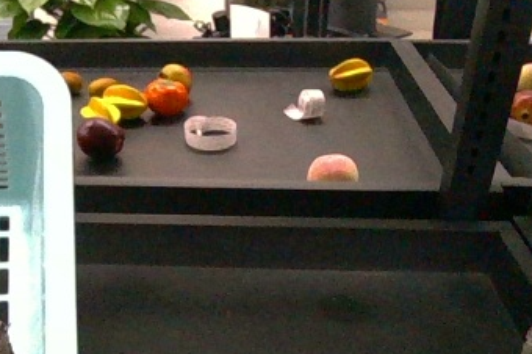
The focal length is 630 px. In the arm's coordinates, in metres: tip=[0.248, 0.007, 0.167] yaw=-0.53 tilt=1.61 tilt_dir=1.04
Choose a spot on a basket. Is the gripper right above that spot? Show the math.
Basket: at (49, 285)
Going straight down, the gripper lands: below the image
Error right in the image ~ -0.096 m
Error up in the image ~ 0.204 m
Image right, in the arm's axes = (cos(yaw), sin(yaw)) = (cos(-0.53), sin(-0.53)) = (0.863, -0.506)
Image up, in the arm's axes = (-sin(yaw), cos(yaw)) = (0.506, 0.863)
Move = error right * image right + error up * image up = -0.096 * (0.863, -0.506) + 0.204 * (0.506, 0.863) = (0.020, 0.225) m
Goal = tip + move = (0.248, 0.007) + (0.020, 0.225) = (0.268, 0.232) m
Distance to move = sqrt(0.020**2 + 0.225**2) = 0.226 m
Lined up (within 0.02 m)? 0.226 >= 0.02, so no
